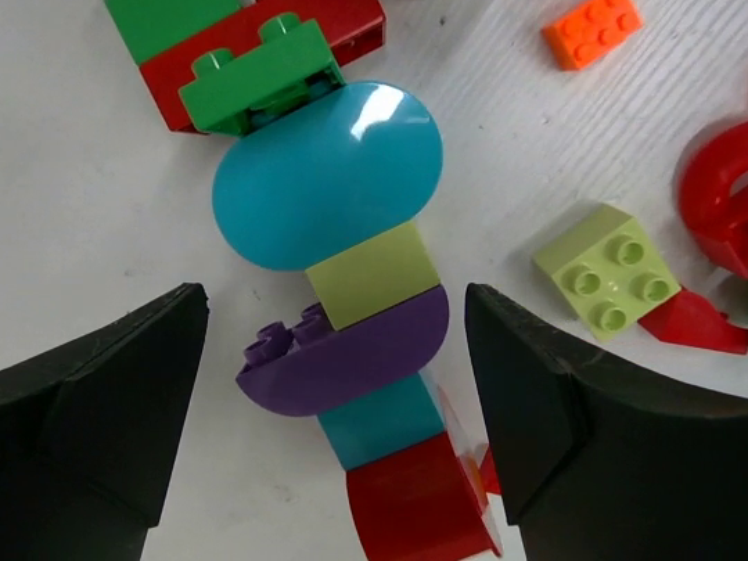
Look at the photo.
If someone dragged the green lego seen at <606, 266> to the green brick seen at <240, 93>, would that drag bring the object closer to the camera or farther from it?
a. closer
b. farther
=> a
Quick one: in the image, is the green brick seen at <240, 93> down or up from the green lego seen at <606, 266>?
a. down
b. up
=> b
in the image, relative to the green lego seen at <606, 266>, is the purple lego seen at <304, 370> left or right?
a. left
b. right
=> a
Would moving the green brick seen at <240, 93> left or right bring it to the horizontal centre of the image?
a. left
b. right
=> b
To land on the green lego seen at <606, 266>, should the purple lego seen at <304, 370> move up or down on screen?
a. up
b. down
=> a
